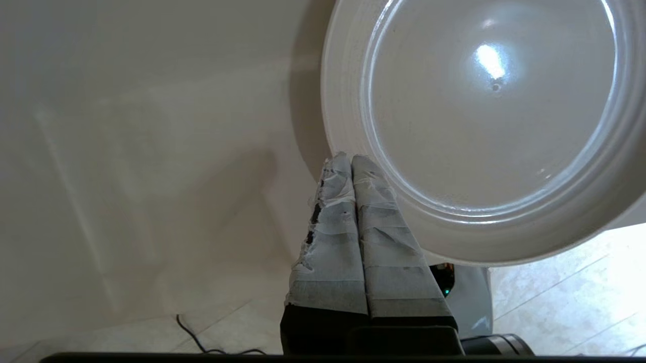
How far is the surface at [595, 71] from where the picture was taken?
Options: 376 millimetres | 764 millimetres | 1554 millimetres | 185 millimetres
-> 185 millimetres
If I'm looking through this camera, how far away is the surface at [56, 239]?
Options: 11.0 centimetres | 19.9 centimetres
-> 19.9 centimetres
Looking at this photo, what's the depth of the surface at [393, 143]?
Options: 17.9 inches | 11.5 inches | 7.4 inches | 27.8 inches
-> 7.4 inches
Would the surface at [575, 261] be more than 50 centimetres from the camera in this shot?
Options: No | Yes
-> Yes
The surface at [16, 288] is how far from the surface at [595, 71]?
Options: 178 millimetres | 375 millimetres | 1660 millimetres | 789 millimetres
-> 375 millimetres
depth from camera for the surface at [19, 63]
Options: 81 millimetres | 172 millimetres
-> 172 millimetres
